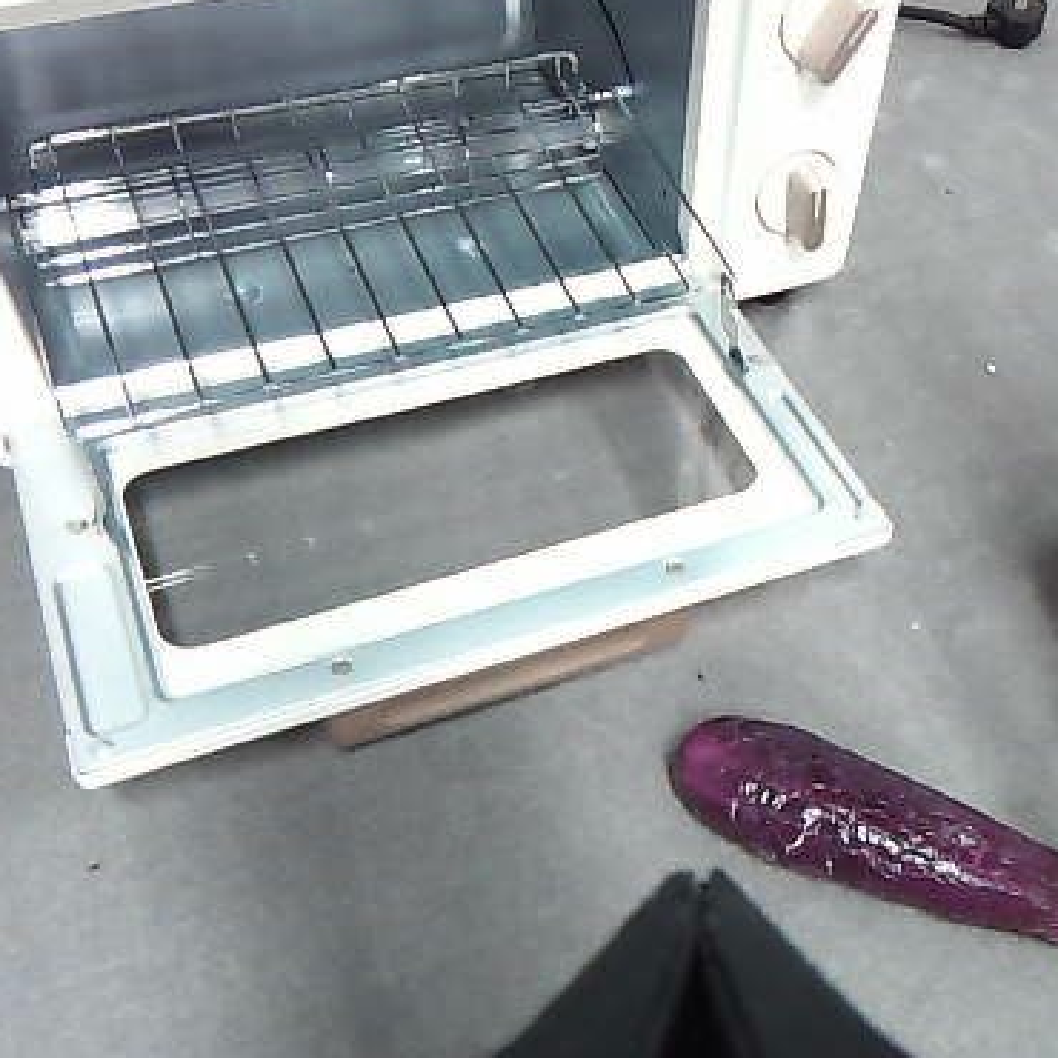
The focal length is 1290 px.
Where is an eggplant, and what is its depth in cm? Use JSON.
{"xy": [890, 830], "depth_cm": 43.5}
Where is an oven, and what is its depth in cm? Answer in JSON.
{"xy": [773, 81], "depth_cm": 49.1}
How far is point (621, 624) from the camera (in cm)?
46.2
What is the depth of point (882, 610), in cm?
52.2
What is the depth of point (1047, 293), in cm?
64.1
